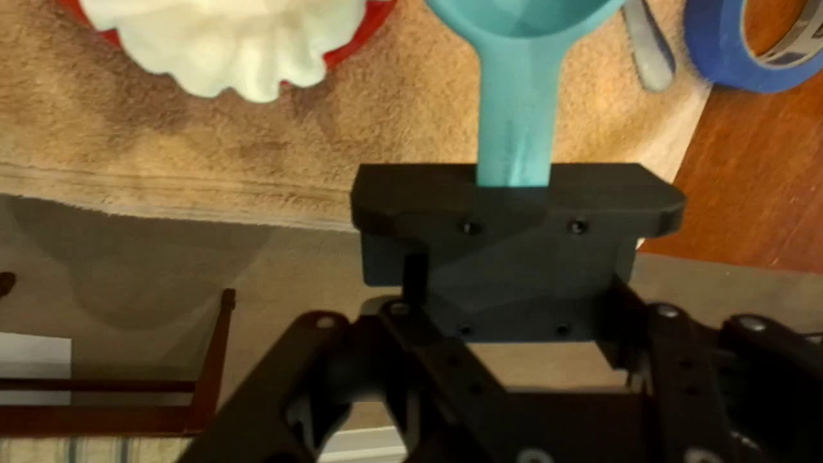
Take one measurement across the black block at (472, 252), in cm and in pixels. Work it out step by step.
True size ≈ 8.3 cm
Endpoints: (361, 253), (635, 252)
Size in the image = √((635 - 361)² + (253 - 252)²) = 274 px
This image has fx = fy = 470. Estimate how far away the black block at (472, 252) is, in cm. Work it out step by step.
Distance = focal length · true size / size in the image = 470 · 8.3 / 274 = 14.2 cm
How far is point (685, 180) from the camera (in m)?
0.344
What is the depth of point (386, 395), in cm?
12.1
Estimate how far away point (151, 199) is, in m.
0.262
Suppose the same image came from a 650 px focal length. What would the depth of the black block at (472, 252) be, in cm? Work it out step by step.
Distance = focal length · true size / size in the image = 650 · 8.3 / 274 = 19.7 cm
